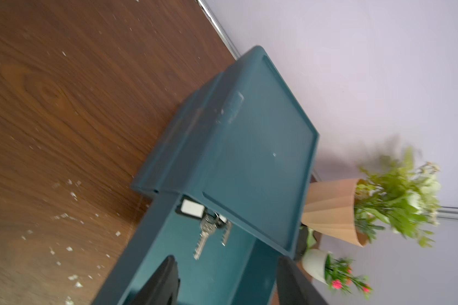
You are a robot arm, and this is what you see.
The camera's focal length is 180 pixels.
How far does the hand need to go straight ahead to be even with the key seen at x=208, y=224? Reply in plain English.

Roughly 4.8 in ahead of the tips.

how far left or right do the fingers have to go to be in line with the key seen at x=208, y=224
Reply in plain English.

Best guess: 1.0 in left.

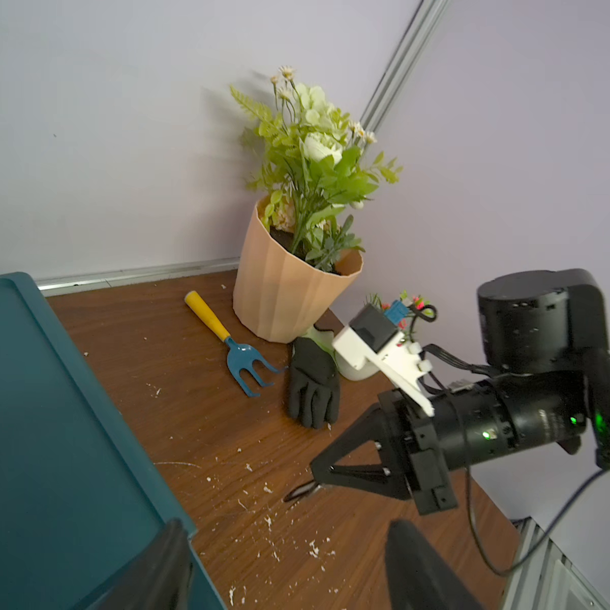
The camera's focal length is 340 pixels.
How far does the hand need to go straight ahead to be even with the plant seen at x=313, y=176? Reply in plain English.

Roughly 16.4 in ahead of the tips.

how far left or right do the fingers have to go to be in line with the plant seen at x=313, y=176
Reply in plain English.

Best guess: 1.4 in right.

